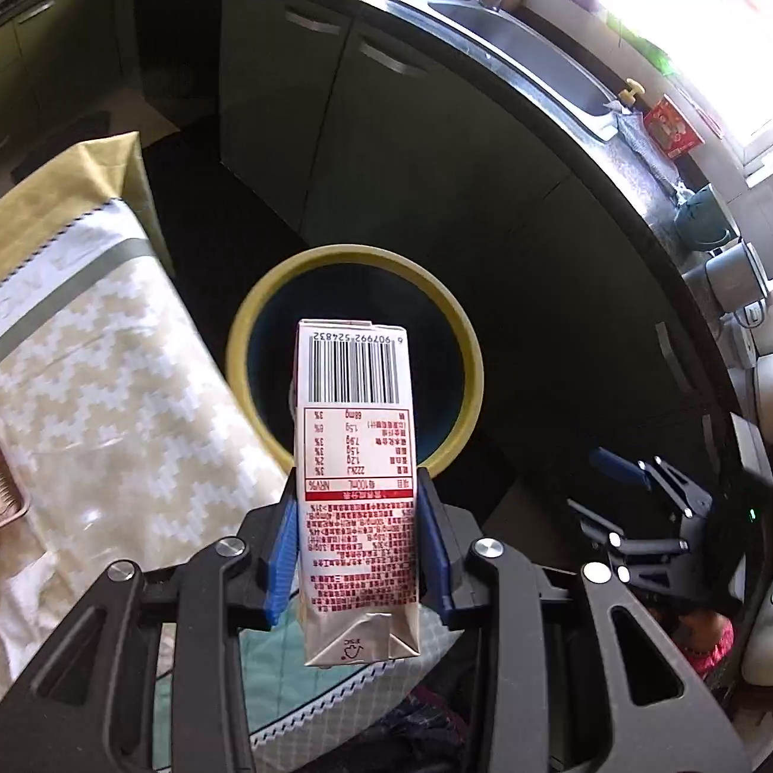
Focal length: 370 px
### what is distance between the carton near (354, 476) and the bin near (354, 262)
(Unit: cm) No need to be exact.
Approx. 28 cm

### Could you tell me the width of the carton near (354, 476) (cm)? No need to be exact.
Approx. 3 cm

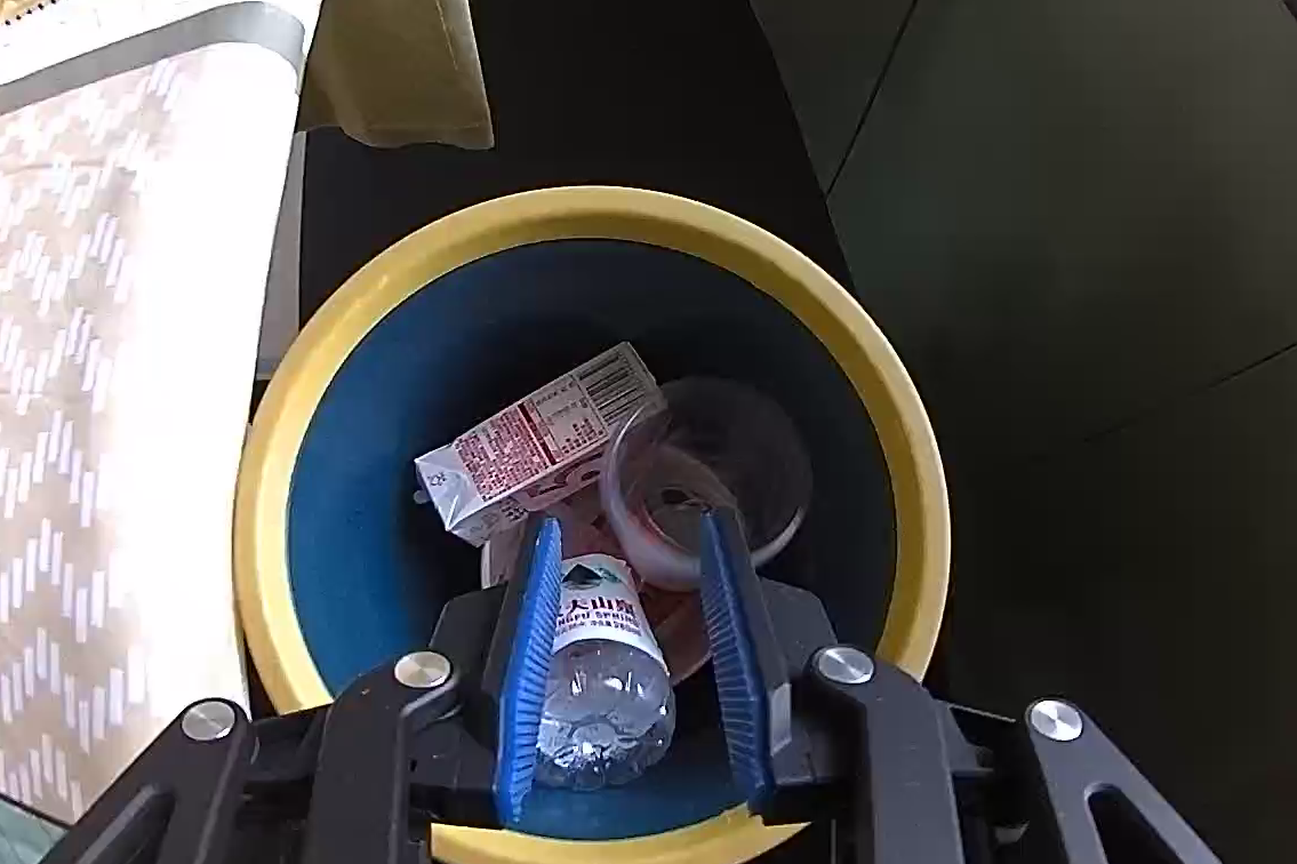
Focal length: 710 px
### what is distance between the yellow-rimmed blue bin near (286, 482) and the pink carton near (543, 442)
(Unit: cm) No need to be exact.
Approx. 12 cm

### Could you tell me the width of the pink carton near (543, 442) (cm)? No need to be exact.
Approx. 5 cm

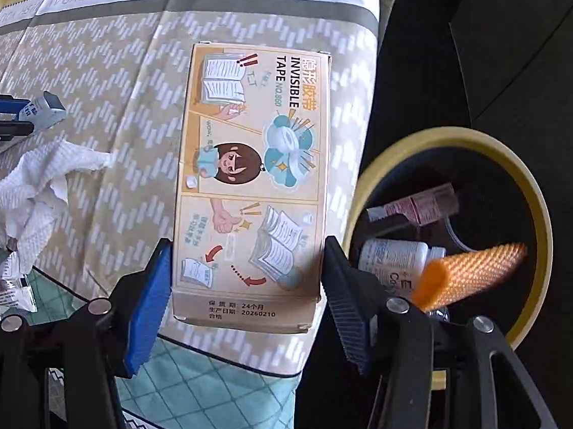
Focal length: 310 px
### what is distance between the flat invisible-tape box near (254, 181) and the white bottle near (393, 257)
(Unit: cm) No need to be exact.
Approx. 21 cm

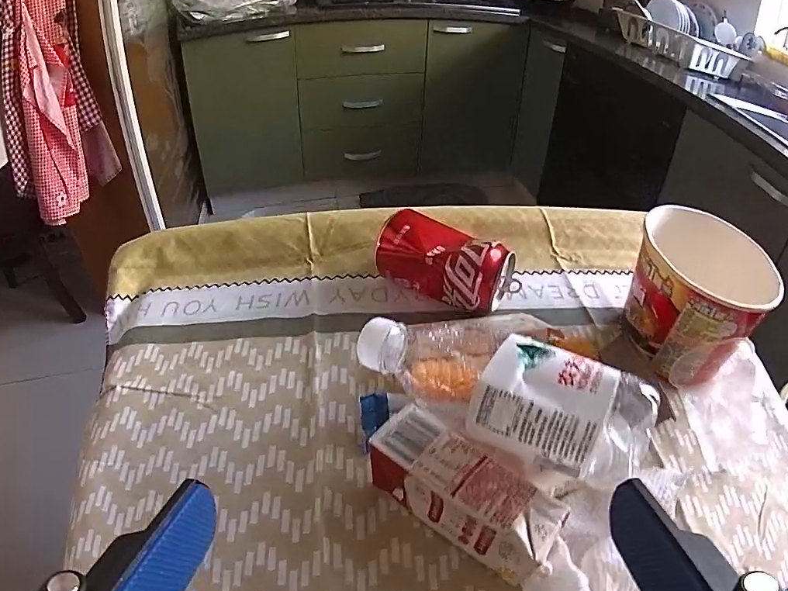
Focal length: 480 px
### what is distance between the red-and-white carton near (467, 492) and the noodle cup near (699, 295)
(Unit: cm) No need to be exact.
Approx. 21 cm

